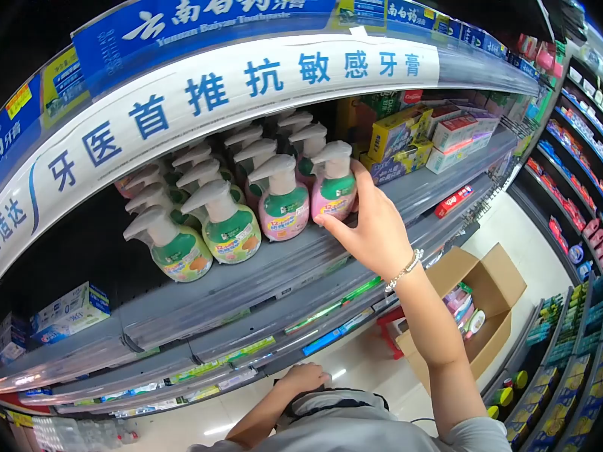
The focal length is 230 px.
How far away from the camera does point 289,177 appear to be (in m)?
0.224

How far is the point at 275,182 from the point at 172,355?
46.7cm

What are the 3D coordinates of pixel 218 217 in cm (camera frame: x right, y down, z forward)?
(-7.8, -0.8, 20.9)

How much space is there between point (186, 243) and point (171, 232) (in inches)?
0.88

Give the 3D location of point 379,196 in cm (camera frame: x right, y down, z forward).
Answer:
(9.3, -3.5, 26.6)

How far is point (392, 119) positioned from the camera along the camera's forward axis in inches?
10.85

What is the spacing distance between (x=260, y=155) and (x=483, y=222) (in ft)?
7.648

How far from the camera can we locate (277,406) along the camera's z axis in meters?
0.363

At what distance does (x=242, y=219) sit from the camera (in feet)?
0.756

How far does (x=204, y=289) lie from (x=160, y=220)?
114 mm

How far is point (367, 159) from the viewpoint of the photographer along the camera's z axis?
312mm

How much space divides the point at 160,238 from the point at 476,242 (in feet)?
7.343

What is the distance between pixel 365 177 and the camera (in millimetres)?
256

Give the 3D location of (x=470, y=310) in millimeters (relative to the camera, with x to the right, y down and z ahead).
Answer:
(859, 428, 889)

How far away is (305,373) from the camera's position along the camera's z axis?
0.445 m

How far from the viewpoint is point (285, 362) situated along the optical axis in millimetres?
1170

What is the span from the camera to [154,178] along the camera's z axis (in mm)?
221
